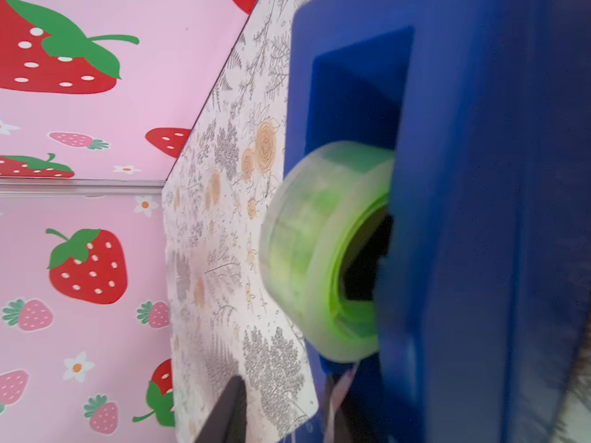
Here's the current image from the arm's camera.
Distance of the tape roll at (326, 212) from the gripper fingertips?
Around 6.4cm.
